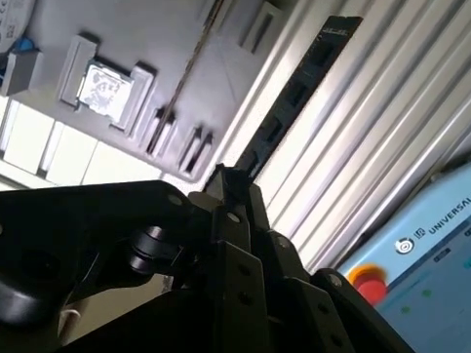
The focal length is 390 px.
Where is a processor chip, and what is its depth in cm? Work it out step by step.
Position in the image: (105, 89)
Edge pixels: (83, 82), (125, 101)
Span in the image = sqrt((125 - 83)**2 + (101 - 82)**2) = 46 px
Physical span ~ 3.6 cm
Distance from the camera = focal length * physical span / span in the image = 390 * 3.6 / 46 = 30.5 cm
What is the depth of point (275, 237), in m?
0.125
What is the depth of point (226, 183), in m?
0.147
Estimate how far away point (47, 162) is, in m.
0.349
